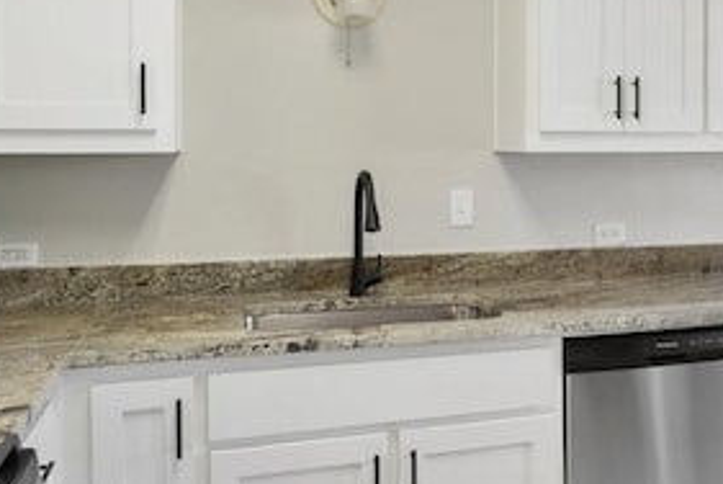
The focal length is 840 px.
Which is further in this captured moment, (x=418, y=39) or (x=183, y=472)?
(x=418, y=39)

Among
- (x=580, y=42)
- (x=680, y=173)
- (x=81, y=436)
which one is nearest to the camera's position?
(x=81, y=436)

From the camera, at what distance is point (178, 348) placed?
2.04 metres

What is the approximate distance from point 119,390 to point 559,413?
1.09 m

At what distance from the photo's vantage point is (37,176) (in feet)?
8.47

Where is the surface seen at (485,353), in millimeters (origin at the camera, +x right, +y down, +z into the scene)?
(327, 283, 2179)

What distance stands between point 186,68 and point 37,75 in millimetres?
490

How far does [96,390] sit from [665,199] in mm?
1965

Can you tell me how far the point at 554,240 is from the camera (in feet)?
9.41

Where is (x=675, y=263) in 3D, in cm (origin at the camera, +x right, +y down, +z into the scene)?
(114, 8, 294)

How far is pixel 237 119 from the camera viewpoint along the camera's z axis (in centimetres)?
265

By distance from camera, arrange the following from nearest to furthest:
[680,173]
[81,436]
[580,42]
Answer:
[81,436] < [580,42] < [680,173]

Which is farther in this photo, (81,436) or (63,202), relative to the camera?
(63,202)

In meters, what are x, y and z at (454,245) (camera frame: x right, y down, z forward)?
(0.32, 0.01, 2.80)

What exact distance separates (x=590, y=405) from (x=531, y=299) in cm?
39

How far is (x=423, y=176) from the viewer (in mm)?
2759

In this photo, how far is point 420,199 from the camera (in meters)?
2.76

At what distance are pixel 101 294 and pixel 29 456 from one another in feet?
3.92

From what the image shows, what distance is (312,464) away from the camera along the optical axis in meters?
2.13

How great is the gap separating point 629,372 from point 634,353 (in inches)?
2.0

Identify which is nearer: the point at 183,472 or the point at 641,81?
the point at 183,472

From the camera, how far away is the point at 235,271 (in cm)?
269

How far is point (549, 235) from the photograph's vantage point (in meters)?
2.86
